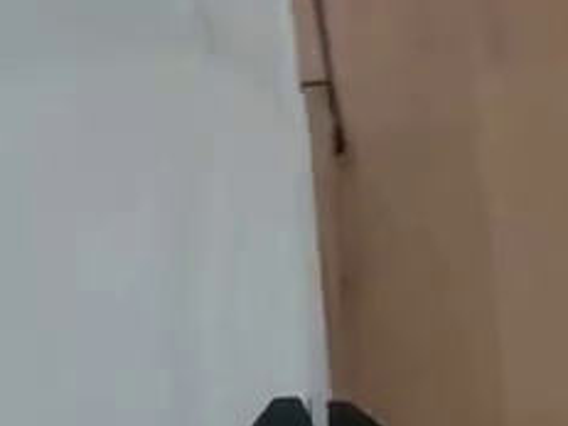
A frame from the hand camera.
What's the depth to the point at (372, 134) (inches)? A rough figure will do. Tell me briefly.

Seen from the camera, the point at (372, 134) lies at a depth of 13 in.

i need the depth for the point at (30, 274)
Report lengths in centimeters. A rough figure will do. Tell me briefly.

From where the picture was taken, the point at (30, 274) is about 20 cm away.

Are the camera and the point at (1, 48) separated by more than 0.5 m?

no

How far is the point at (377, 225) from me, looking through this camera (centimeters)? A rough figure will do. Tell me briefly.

From where the picture was taken, the point at (377, 225) is about 31 cm away.

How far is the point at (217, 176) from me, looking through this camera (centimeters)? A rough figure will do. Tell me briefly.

The camera is separated from the point at (217, 176) by 20 cm.

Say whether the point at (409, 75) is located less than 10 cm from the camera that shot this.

no

